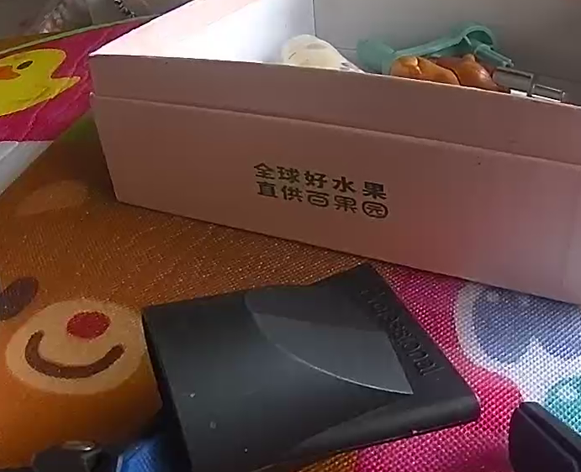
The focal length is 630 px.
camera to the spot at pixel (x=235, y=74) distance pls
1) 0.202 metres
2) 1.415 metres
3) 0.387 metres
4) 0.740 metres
1) 0.202 metres
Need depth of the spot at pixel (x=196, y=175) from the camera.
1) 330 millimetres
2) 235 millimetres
2) 235 millimetres
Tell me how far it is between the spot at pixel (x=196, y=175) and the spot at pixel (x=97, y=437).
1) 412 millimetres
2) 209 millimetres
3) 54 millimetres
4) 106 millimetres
4) 106 millimetres
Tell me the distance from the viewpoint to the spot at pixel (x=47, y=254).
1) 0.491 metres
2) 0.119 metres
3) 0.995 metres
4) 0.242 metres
4) 0.242 metres
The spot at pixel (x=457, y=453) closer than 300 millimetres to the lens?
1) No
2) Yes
2) Yes
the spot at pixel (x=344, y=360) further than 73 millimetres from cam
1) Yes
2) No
1) Yes
